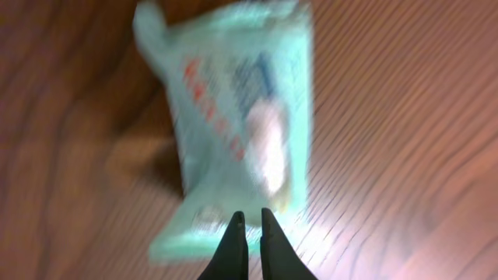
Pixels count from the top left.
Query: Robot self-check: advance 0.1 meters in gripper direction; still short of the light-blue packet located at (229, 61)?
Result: no
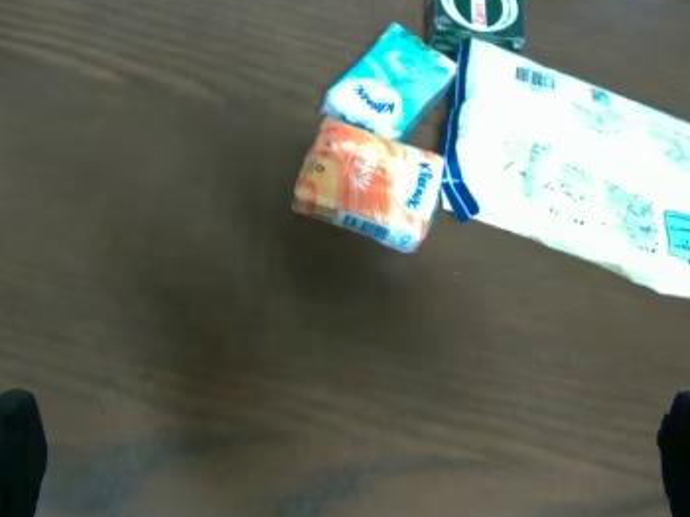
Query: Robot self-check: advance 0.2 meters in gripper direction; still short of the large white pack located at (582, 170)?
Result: yes
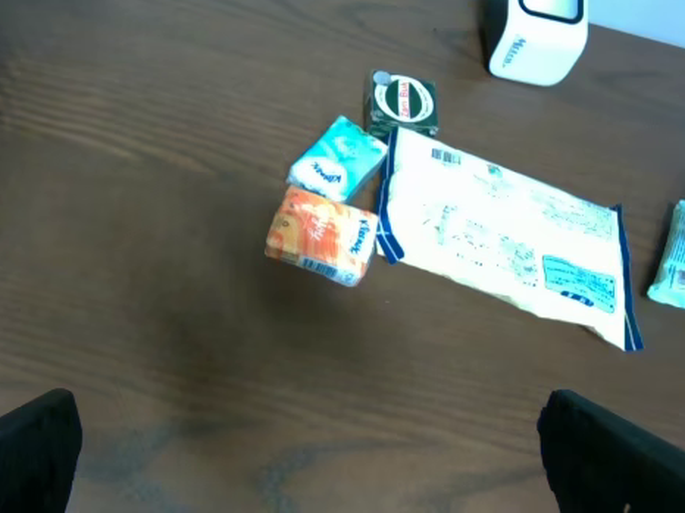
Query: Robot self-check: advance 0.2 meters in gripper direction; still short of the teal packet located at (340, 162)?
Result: yes
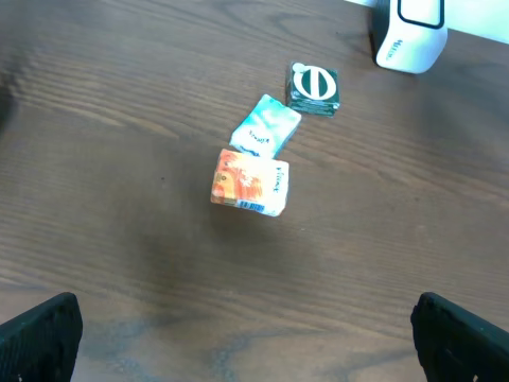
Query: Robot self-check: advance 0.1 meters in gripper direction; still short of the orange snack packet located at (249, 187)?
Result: yes
